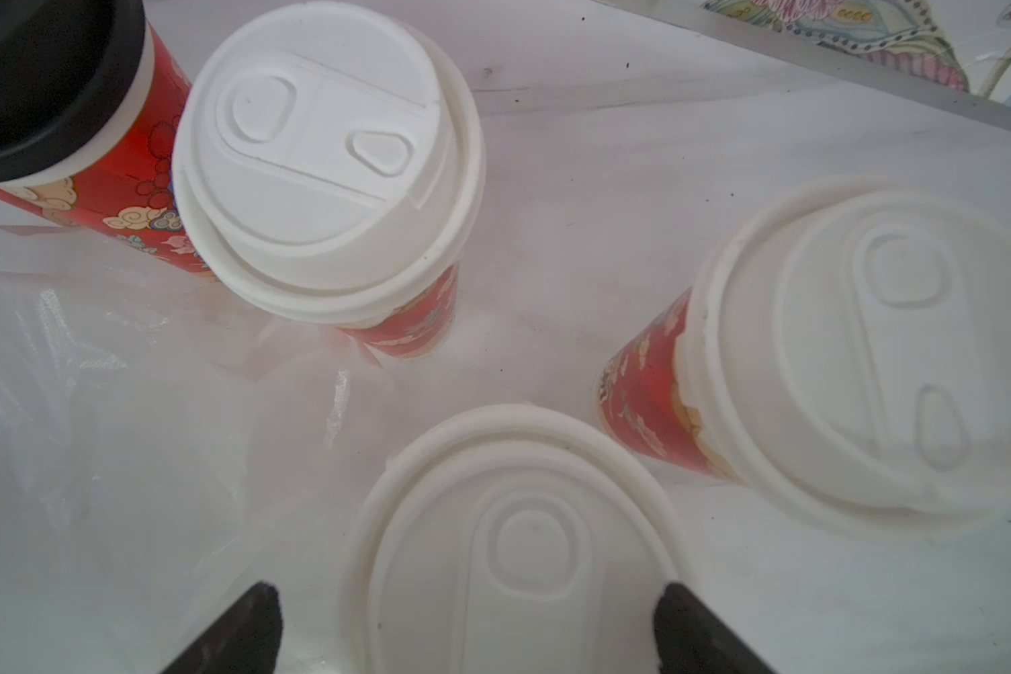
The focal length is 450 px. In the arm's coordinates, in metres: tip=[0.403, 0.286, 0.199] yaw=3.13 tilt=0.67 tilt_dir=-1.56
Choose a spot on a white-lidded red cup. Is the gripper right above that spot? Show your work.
White-lidded red cup: at (328, 146)
Where the gripper would land: (467, 609)
Error right in the picture ≈ -0.036 m
Error up in the picture ≈ 0.104 m
Picture right, in the arm's axes = (cos(yaw), sin(yaw)) = (cos(3.13), sin(3.13)) = (-1.000, 0.012)
Picture up, in the arm's axes = (-sin(yaw), cos(yaw)) = (-0.012, -1.000)
Move = error right · picture right + error up · picture up = -0.036 · (-1.000, 0.012) + 0.104 · (-0.012, -1.000) = (0.035, -0.104) m
Goal = tip + move = (0.403, 0.286) + (0.035, -0.104) = (0.438, 0.182) m
Length of the move = √(0.035² + (-0.104)²) = 0.110 m
Lined up (within 0.02 m)? 0.110 ≥ 0.02, so no
